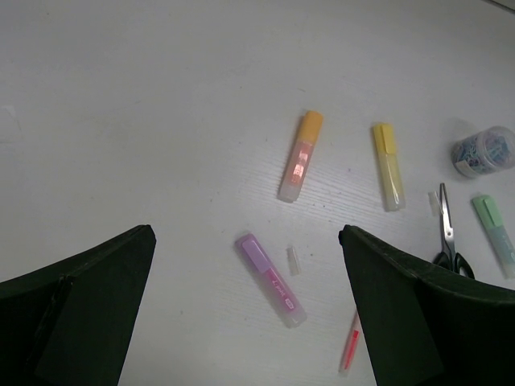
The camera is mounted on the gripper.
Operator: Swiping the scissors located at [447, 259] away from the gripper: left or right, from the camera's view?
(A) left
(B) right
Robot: B
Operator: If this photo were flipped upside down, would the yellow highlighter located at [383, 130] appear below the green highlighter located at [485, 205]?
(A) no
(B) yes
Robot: B
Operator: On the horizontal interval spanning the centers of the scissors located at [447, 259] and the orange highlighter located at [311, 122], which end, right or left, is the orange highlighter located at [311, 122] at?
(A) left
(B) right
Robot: A
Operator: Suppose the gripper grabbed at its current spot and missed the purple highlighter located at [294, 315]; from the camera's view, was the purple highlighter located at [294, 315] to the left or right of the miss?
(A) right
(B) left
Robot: A
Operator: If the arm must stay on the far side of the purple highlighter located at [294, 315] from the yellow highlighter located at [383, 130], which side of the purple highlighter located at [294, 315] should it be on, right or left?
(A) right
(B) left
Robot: B
